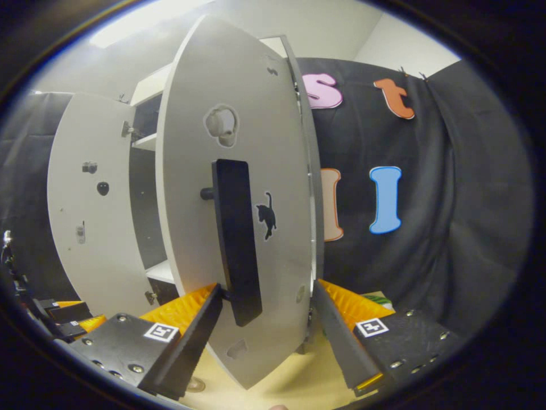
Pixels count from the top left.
Say the depth of the watermelon-slice toy at [379, 299]. Give it in mm.

494 mm

Say the depth of pixel [385, 292]. Give it in mm.

658 mm

Say the depth of pixel [345, 209]. Give it in mm.

664 mm

Say the depth of pixel [402, 244]. Give it in mm.

621 mm

Say the depth of pixel [346, 323]. Give it in mm.

76 mm

Say the depth of pixel [389, 127]. Give it in mm.

576 mm

If you stretched a string from pixel [165, 291] straight to the watermelon-slice toy at [379, 299], how long would it be, in mm?

771 mm

Guess how far pixel [378, 142] is from the lens. Give it in mm.

598 mm

